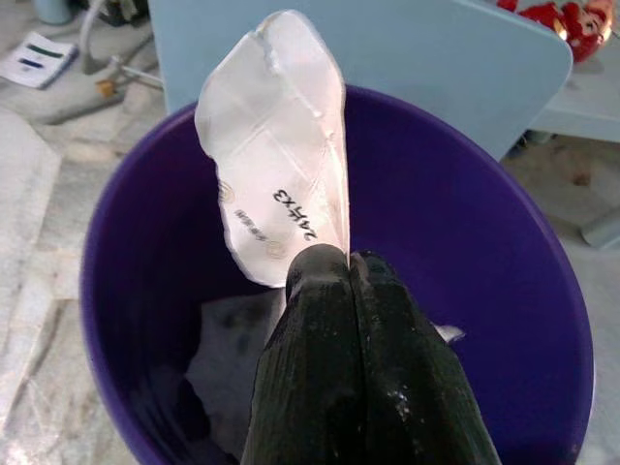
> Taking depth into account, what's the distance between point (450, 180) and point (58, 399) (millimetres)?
Just about 691 millimetres.
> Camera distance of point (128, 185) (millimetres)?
The depth is 205 millimetres.
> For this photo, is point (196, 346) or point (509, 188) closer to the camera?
Point (509, 188), by the look of it.
